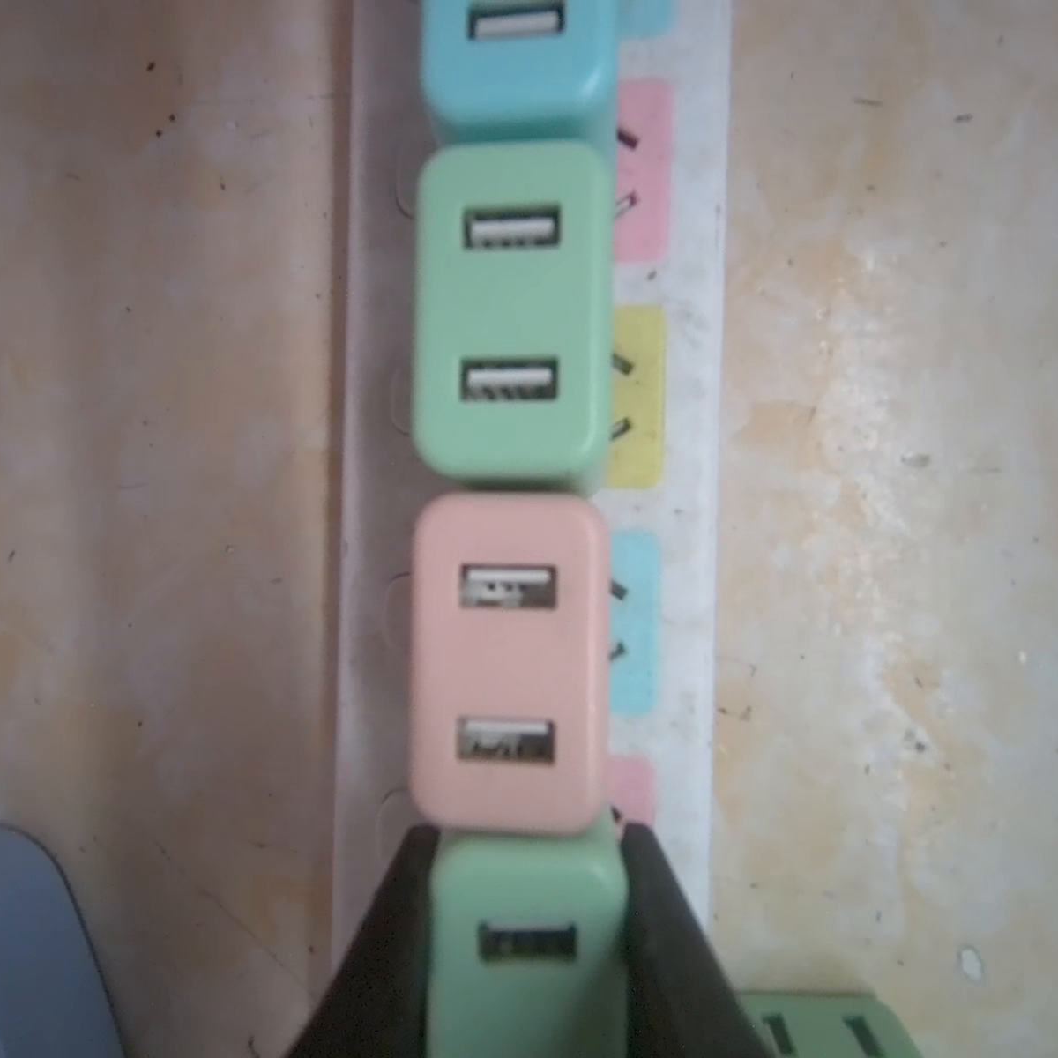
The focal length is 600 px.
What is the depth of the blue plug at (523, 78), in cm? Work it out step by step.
Actual size ≈ 2.5 cm
Edges: (421, 75), (615, 82)
Size in the image = √((615 − 421)² + (82 − 75)²) = 194 px
Depth = focal length × actual size / size in the image = 600 × 2.5 / 194 = 7.7 cm
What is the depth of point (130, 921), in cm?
16.2
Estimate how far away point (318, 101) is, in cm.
15.6
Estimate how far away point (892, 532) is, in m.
0.14
